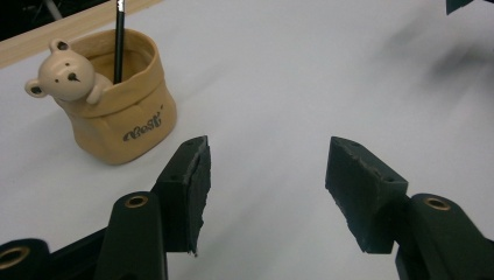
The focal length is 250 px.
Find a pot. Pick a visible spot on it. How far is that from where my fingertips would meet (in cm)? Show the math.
Where the fingertips would meet: at (268, 157), depth ≈ 11.4 cm
Pot: at (117, 105), depth ≈ 17.1 cm
Forward = object depth - fingertip depth = 17.1 - 11.4 = 5.7 cm
Right of the fingertips ≈ -9.8 cm
Down from the fingertips ≈ -3.1 cm
Distance = sqrt(forward^2 + right^2 + down^2) = sqrt(5.7^2 + (-9.8)^2 + (-3.1)^2) = 11.8 cm
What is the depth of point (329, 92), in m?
0.278
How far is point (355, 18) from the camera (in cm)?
36.8
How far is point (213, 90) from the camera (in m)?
0.273
